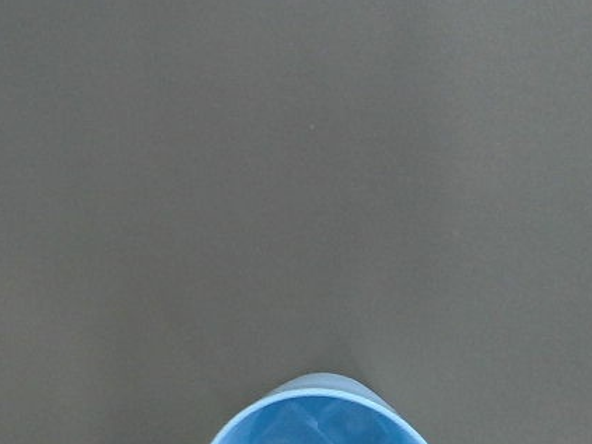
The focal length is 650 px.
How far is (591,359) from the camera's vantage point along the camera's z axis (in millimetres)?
266

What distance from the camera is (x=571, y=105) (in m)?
0.271

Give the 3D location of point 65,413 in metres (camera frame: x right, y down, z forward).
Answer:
(-0.101, 0.084, 0.277)

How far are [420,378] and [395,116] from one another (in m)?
0.108

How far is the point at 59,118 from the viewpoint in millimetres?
282

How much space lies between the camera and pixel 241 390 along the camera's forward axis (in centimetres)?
27.3

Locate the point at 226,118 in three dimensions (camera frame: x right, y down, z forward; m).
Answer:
(-0.030, -0.045, 0.278)

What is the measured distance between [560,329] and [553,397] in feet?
0.087

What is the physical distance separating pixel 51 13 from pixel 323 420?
0.215 meters

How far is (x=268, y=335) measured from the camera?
0.273m

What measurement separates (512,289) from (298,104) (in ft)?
0.379

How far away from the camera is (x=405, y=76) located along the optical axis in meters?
0.275

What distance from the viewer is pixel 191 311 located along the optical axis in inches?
10.85

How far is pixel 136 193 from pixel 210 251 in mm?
42

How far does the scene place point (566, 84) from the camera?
271 mm

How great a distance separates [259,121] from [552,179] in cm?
12.1

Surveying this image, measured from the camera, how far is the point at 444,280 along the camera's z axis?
10.65 inches

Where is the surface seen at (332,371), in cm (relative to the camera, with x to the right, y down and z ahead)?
(1.5, 6.2, 27.1)
